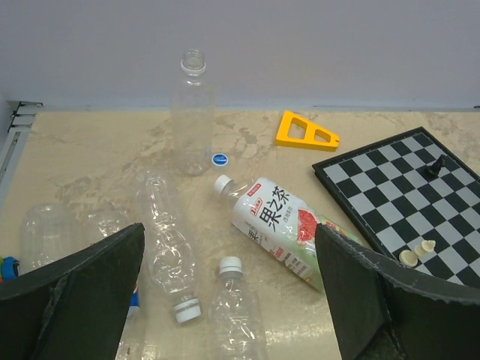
Q: Suppose the white bottle cap at column 223, row 180 and the white pawn at column 409, row 258 swapped spots. In the image, which side of the white pawn at column 409, row 258 would the white bottle cap at column 223, row 180 then be on: right or left?
A: right
Q: To tow the white pawn at column 409, row 258 toward the nearer side edge of the picture, do you pull it left?
A: no
